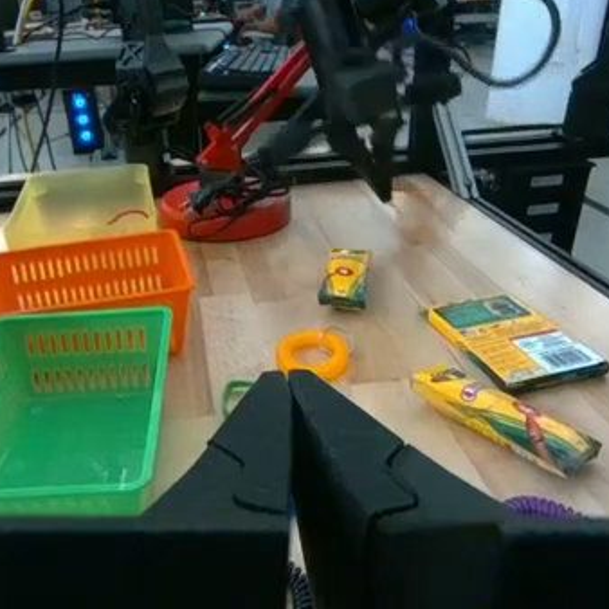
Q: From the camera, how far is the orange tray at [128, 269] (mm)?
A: 479 millimetres.
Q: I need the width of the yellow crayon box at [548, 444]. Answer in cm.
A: 2.5 centimetres.
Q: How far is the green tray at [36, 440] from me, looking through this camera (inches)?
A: 13.6 inches.
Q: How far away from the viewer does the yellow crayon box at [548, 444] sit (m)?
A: 0.291 metres.
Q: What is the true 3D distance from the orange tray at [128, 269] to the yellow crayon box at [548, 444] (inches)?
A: 12.7 inches.
